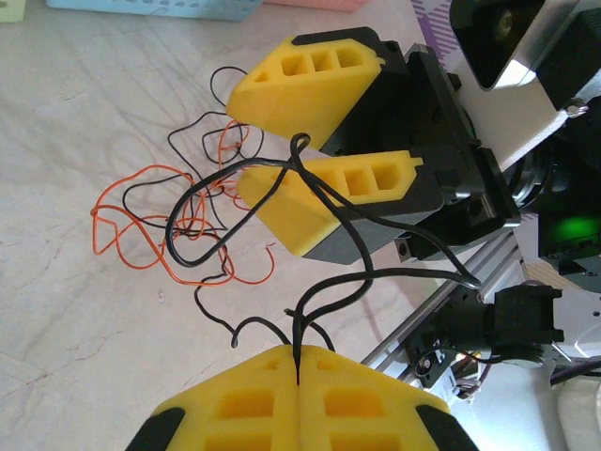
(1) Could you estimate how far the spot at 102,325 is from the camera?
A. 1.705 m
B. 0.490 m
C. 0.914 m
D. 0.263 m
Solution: D
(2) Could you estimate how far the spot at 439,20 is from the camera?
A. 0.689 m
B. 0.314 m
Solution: A
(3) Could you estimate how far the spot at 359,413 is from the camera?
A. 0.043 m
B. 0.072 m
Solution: B
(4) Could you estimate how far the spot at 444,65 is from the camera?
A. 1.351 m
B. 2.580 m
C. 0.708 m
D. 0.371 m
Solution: C
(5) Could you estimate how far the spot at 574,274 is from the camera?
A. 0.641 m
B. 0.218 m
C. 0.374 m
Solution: B
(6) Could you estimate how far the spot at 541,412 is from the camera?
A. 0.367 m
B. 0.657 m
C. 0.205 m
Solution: B
